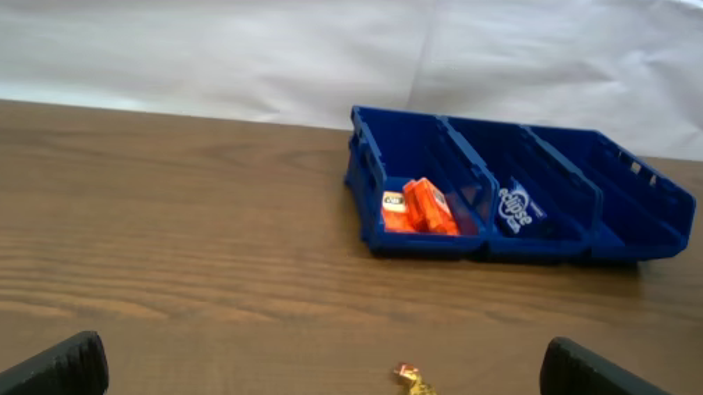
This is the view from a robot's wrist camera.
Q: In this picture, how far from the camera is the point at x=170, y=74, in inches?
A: 21.6 in
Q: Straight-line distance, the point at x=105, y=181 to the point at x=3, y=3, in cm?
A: 26.8 cm
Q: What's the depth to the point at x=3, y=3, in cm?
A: 48.2 cm
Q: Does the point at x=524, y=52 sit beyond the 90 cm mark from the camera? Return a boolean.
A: False
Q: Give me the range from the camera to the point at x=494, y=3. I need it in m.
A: 0.563 m
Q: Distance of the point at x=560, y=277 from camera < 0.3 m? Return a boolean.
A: False
